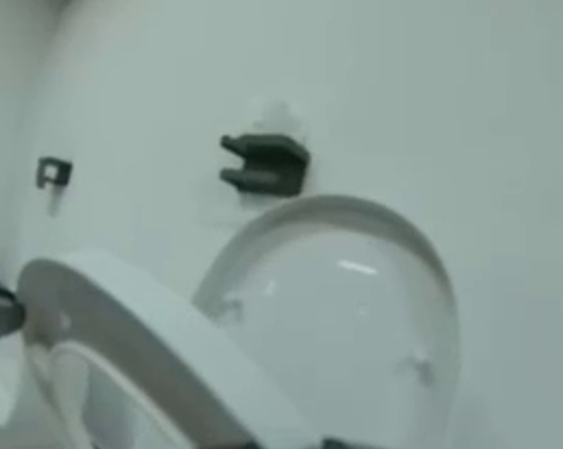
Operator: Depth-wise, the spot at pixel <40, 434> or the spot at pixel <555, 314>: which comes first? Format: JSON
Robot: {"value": "spot at pixel <555, 314>"}
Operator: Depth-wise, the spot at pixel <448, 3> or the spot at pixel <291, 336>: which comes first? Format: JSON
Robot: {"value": "spot at pixel <291, 336>"}
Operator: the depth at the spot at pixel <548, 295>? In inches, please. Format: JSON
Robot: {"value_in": 15.6}
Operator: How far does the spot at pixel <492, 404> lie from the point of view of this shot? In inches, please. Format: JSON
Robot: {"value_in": 15.8}
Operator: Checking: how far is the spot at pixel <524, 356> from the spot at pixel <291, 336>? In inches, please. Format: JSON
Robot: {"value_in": 14.1}
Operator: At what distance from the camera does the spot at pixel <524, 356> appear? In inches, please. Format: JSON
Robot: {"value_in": 15.5}
